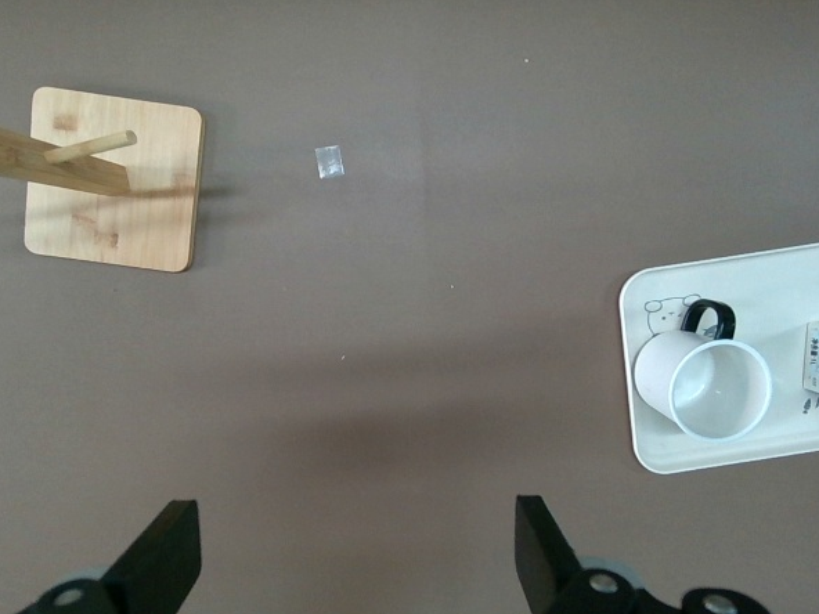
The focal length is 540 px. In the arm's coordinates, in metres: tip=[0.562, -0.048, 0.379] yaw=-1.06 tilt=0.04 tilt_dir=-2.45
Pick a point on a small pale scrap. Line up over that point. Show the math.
Small pale scrap: pixel (329, 163)
Where the gripper would land: (381, 320)
Gap right in the image ≈ -0.049 m
Gap up in the image ≈ 0.157 m
Image right, in the arm's axes = (cos(yaw), sin(yaw)) = (cos(-1.06), sin(-1.06)) = (0.489, -0.872)
Image up, in the arm's axes = (-sin(yaw), cos(yaw)) = (0.872, 0.489)
Move = gap right × image right + gap up × image up = -0.049 × (0.489, -0.872) + 0.157 × (0.872, 0.489) = (0.113, 0.120) m
New position = tip + move = (0.562, -0.048) + (0.113, 0.120) = (0.675, 0.072) m
Length of the move = √(0.113² + 0.120²) = 0.165 m
Already lined up (within 0.02 m)? 0.165 ≥ 0.02, so no
